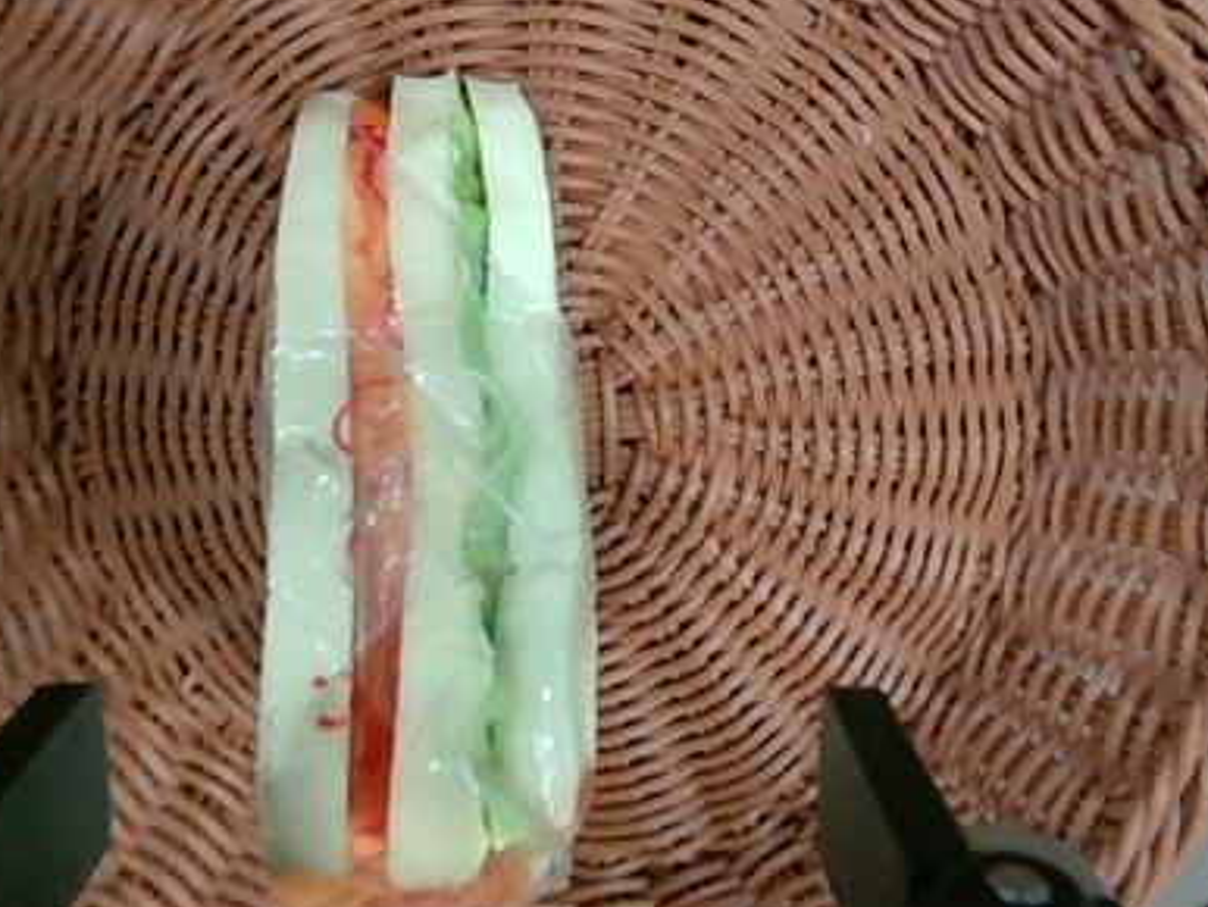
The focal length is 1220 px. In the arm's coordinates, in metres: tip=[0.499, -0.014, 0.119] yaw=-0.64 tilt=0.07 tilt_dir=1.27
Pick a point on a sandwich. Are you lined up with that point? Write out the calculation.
Sandwich: pixel (424, 523)
Where the gripper would land: (475, 692)
Offset right in the image ≈ -0.009 m
Offset up in the image ≈ 0.019 m
Image right, in the arm's axes = (cos(yaw), sin(yaw)) = (cos(-0.64), sin(-0.64)) = (0.802, -0.597)
Image up, in the arm's axes = (-sin(yaw), cos(yaw)) = (0.597, 0.802)
Move = offset right · image right + offset up · image up = -0.009 · (0.802, -0.597) + 0.019 · (0.597, 0.802) = (0.004, 0.021) m
Goal = tip + move = (0.499, -0.014) + (0.004, 0.021) = (0.503, 0.007) m
Distance to move = √(0.004² + 0.021²) = 0.021 m
Lined up (within 0.02 m)? 0.021 ≥ 0.02, so no
